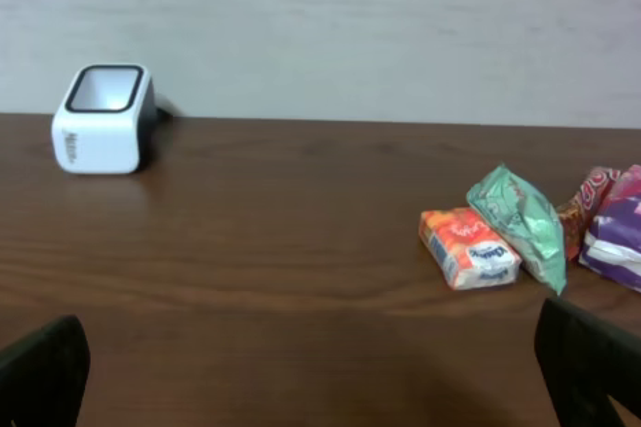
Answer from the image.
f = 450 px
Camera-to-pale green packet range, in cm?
35.2
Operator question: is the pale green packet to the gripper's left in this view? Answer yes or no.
No.
